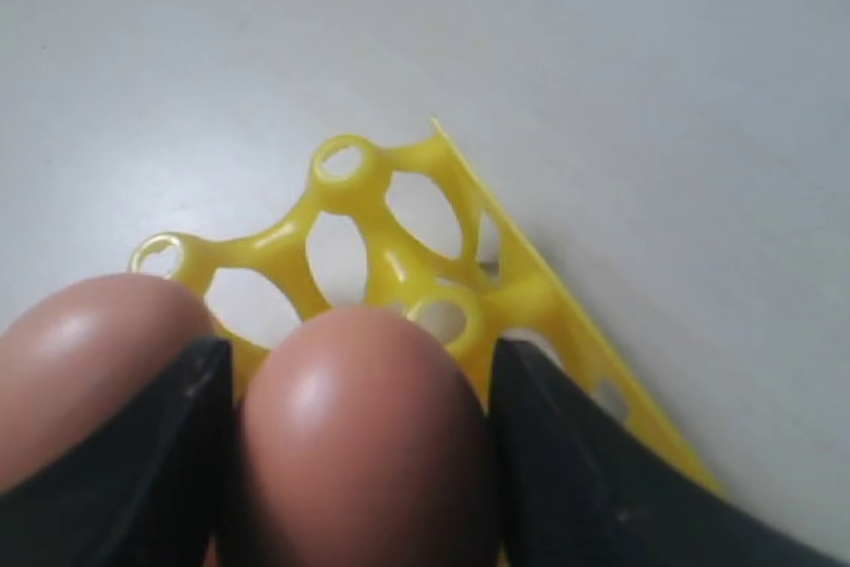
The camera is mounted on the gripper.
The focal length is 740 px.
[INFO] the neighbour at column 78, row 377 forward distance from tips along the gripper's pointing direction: 11 millimetres.
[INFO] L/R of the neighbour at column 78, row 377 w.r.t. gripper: Left.
